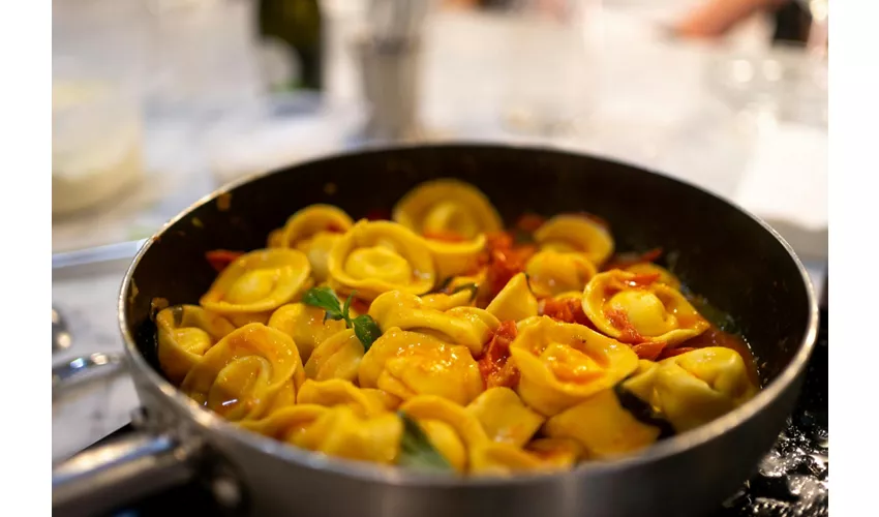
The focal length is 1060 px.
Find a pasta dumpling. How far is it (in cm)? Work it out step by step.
Position in the image: (693, 386)
Edge pixels: (624, 388), (751, 381)
Span in the image = √((751 − 624)² + (388 − 381)²) = 127 px
True span ≈ 5.2 cm
Distance from the camera = focal length × true span / span in the image = 1060 × 5.2 / 127 = 43.4 cm
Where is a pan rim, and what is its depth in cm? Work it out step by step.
Position in the image: (463, 483)
Edge pixels: (127, 354), (805, 364)
Span in the image = √((805 − 127)² + (364 − 354)²) = 678 px
True span ≈ 23.4 cm
Distance from the camera = focal length × true span / span in the image = 1060 × 23.4 / 678 = 36.6 cm
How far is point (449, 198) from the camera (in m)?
0.592
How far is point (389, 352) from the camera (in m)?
0.446
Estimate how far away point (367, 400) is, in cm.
42.6
